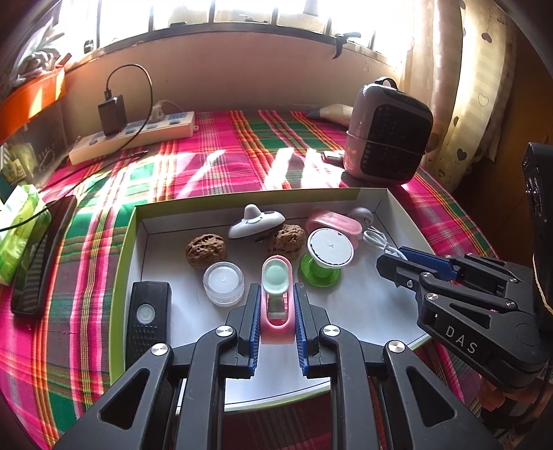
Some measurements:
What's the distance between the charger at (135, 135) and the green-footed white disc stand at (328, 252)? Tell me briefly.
13.2 in
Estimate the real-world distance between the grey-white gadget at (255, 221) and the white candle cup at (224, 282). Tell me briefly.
Straight line: 1.9 in.
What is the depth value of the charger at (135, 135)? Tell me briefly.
Maybe 10.3 in.
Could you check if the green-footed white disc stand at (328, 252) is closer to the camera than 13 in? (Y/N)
Y
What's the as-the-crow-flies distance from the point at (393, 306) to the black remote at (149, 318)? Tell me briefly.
~7.1 in
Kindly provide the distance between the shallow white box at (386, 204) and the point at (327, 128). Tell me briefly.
Around 10.7 in.
